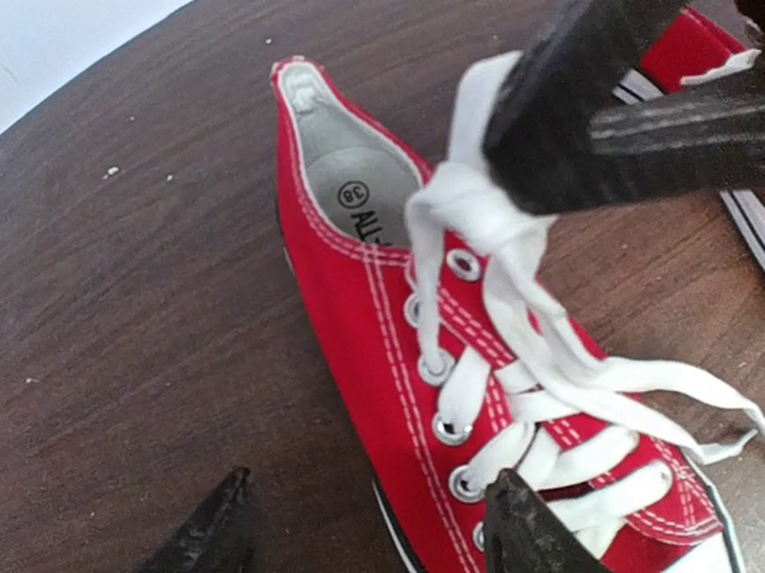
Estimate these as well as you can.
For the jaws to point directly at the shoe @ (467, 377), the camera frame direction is up.
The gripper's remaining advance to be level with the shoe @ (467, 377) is 2.6 centimetres.
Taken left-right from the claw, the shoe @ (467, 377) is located 2.3 centimetres to the right.
